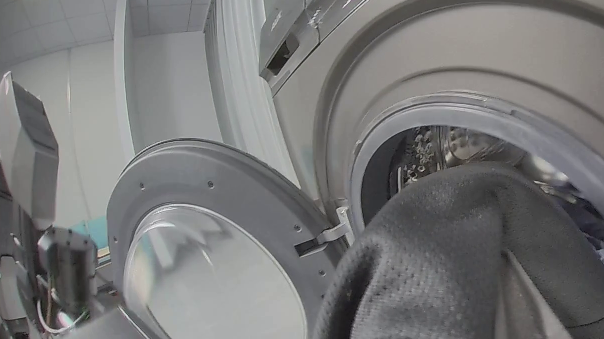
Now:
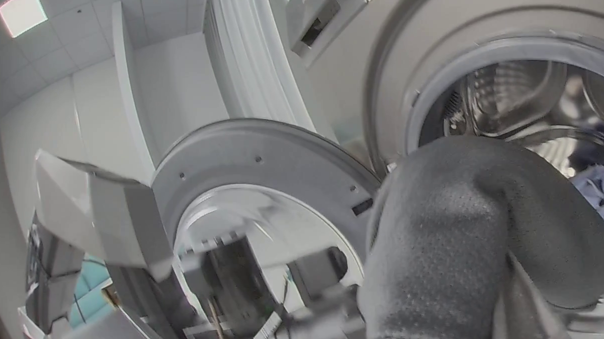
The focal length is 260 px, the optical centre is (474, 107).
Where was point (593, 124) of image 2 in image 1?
[564, 181]
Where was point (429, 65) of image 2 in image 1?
[372, 116]
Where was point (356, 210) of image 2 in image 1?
[299, 249]
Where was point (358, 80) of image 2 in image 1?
[311, 119]
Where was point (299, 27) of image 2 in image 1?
[267, 55]
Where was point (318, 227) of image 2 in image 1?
[261, 260]
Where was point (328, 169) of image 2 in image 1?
[274, 204]
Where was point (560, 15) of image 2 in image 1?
[497, 82]
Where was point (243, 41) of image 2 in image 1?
[238, 49]
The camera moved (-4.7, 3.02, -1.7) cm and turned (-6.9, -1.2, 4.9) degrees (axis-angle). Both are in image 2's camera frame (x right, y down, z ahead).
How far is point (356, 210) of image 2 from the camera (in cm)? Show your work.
Same point in image 1: (299, 249)
Lens distortion: too large to triangulate
Depth: about 30.5 cm
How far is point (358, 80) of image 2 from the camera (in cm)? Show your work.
Same point in image 1: (311, 119)
Lens distortion: too large to triangulate
Depth: about 30.6 cm
